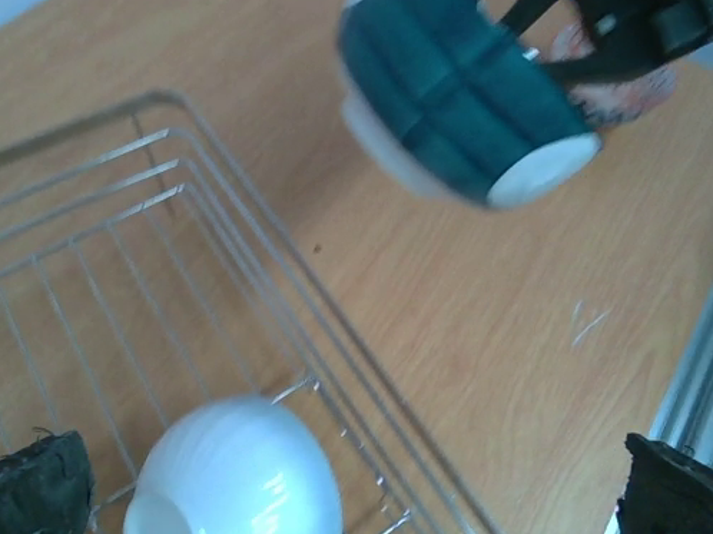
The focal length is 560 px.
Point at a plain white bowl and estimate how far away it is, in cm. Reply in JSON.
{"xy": [232, 527], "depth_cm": 25.1}
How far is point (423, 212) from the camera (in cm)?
48.7
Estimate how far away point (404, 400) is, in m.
0.407
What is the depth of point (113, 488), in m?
0.366
